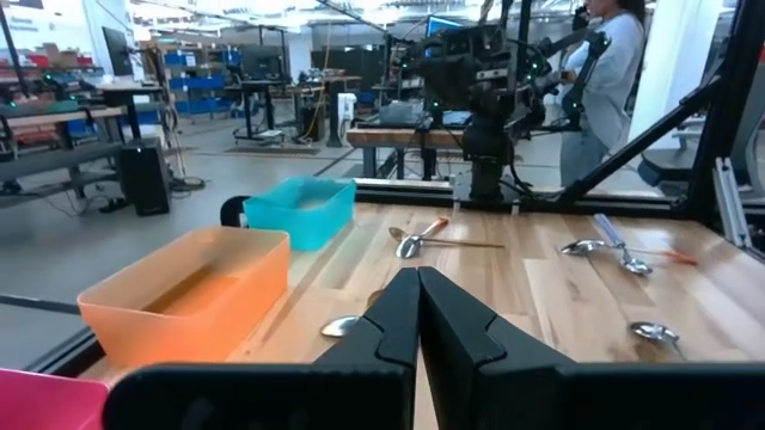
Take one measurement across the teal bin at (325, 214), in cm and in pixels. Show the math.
Physical size ≈ 17.9 cm
Edges: (245, 214), (352, 214)
Size in pixels = 352 − 245 = 107 px
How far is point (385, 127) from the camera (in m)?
1.882
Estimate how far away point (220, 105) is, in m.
5.499
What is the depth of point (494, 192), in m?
0.731
